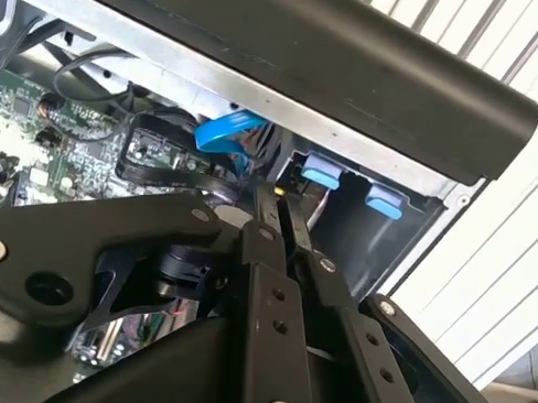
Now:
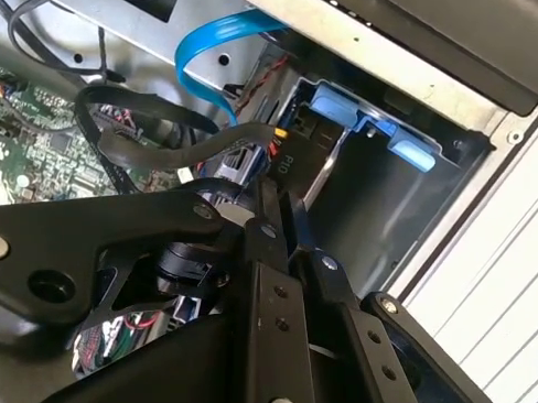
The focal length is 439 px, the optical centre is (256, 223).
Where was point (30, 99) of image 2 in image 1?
[68, 113]
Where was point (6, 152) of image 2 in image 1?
[50, 157]
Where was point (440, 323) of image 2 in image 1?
[433, 293]
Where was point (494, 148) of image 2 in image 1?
[447, 208]
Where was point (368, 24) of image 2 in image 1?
[345, 124]
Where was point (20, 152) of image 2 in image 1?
[62, 157]
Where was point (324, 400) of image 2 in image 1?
on the gripper
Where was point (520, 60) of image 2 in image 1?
[466, 147]
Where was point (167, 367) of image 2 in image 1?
on the gripper
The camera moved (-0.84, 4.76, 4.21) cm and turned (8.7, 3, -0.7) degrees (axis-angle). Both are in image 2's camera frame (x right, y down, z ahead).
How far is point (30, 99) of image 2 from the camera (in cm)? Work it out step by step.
In image 1: (68, 113)
Lens distortion: small
With the camera's turn undone = (68, 113) rotated by (-8.7, -3, 0.7) degrees = (47, 178)
Disparity in y = 178 - 99 = 79 px
Pixels from centre = 178 - 223 = -45 px
Depth = (focal length * move down - pixels from centre * move ahead) / disparity = (439 * 4.76 - (-45) * 4.21) / 79 = (2089.64 - (-189.45)) / 79 = 2279.09 / 79 = 28.8 cm
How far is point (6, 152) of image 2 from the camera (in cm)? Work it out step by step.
In image 1: (50, 157)
Lens distortion: small
With the camera's turn undone = (50, 157) rotated by (-8.7, -3, 0.7) degrees = (24, 221)
Disparity in y = 221 - 152 = 69 px
Pixels from centre = 221 - 223 = -2 px
Depth = (focal length * move down - pixels from centre * move ahead) / disparity = (439 * 4.76 - (-2) * 4.21) / 69 = (2089.64 - (-8.42)) / 69 = 2098.06 / 69 = 30.4 cm
